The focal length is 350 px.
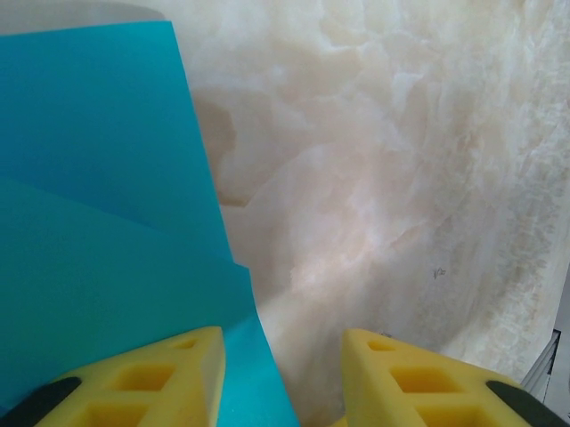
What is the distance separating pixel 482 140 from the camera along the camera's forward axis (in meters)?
0.191

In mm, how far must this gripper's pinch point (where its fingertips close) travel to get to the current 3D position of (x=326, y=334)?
40

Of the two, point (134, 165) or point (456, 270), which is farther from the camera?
point (456, 270)

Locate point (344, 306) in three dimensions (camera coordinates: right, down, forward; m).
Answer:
(0.025, 0.034, 0.133)

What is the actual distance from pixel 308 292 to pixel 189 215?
5.5cm

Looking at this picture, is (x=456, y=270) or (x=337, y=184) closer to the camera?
(x=337, y=184)

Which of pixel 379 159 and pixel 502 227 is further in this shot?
pixel 502 227

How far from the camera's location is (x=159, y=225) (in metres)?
0.074

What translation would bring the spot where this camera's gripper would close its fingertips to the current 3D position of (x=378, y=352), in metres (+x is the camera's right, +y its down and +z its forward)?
(0.021, -0.005, -0.019)

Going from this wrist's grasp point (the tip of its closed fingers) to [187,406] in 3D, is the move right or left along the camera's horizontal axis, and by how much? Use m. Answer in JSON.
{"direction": "left", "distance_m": 0.017}

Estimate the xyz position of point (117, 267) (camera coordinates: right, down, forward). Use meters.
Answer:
(-0.032, 0.010, 0.068)

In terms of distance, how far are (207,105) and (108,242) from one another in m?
0.037

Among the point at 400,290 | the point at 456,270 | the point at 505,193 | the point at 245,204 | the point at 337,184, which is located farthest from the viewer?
the point at 505,193

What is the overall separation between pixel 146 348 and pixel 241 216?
0.126 feet

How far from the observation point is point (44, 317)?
0.200 ft

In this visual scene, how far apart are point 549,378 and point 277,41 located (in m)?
0.734

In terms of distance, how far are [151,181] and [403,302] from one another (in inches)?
5.33

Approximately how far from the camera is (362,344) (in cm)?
7.9

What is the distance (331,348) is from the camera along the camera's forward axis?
0.437ft

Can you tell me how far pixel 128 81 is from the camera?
0.065 meters

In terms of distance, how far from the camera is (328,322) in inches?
5.05

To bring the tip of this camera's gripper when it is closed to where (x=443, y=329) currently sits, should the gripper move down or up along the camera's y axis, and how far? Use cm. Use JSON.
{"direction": "down", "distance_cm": 3.4}

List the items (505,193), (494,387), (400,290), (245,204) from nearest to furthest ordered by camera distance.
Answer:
(494,387) → (245,204) → (400,290) → (505,193)

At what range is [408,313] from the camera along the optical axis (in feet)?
0.564

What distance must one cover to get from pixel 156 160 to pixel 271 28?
4.5 cm

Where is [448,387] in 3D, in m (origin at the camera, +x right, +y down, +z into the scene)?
(0.032, 0.032, 0.065)

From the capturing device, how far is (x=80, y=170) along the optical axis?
62mm
